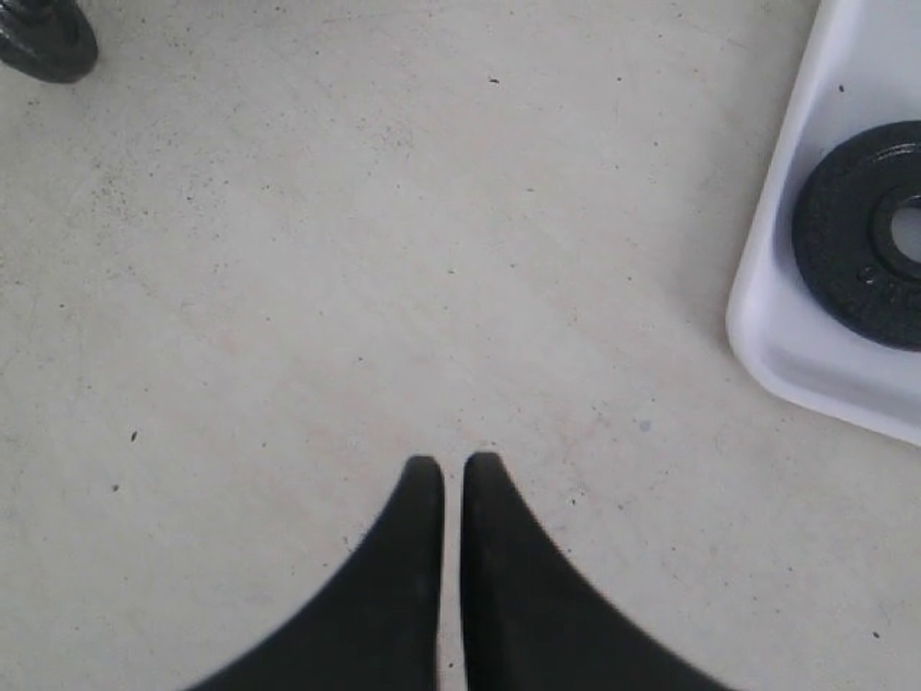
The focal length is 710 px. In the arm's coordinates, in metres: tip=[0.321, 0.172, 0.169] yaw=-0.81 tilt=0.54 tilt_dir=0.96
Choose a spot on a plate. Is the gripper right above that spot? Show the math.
Plate: at (864, 229)
Where the gripper would land: (496, 465)
Offset right in the picture ≈ 0.143 m
Offset up in the picture ≈ 0.095 m
Picture right, in the arm's axes = (cos(yaw), sin(yaw)) = (cos(-0.81), sin(-0.81)) = (0.689, -0.724)
Picture up, in the arm's axes = (-sin(yaw), cos(yaw)) = (0.724, 0.689)
Move = offset right · picture right + offset up · picture up = 0.143 · (0.689, -0.724) + 0.095 · (0.724, 0.689) = (0.167, -0.038) m
Goal = tip + move = (0.321, 0.172) + (0.167, -0.038) = (0.488, 0.134) m
Length of the move = √(0.167² + (-0.038)²) = 0.171 m
Lined up (within 0.02 m)? 0.171 ≥ 0.02, so no
